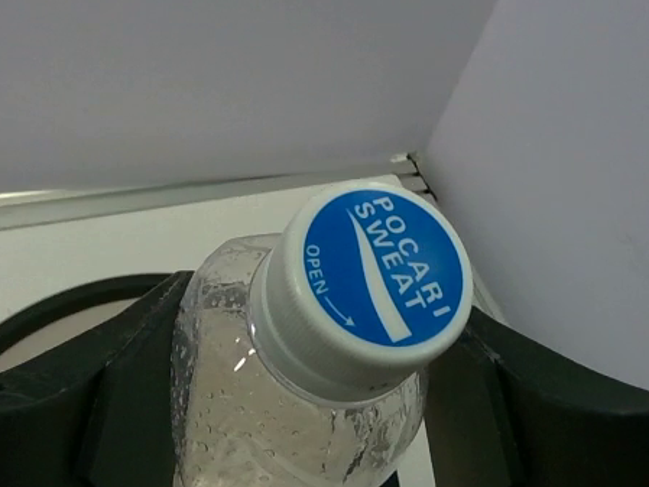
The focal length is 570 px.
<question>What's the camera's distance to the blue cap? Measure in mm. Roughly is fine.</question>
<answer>86 millimeters</answer>
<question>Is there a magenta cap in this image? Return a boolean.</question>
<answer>False</answer>
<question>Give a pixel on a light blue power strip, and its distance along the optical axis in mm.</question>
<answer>I'd need a view that shows the light blue power strip, and this one doesn't.</answer>
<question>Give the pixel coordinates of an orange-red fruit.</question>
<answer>I'd need a view that shows the orange-red fruit, and this one doesn't.</answer>
